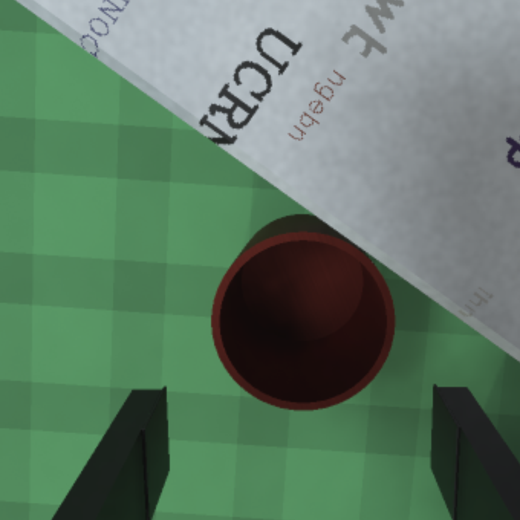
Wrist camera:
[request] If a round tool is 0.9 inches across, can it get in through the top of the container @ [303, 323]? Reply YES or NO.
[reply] YES
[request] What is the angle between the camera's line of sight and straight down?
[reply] 12 degrees
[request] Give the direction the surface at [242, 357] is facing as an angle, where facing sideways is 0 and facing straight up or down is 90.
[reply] 1 degree
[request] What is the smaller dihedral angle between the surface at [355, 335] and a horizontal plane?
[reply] 89 degrees
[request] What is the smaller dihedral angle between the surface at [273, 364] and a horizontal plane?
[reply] 89 degrees
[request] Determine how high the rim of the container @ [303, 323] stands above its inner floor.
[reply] 1.8 inches
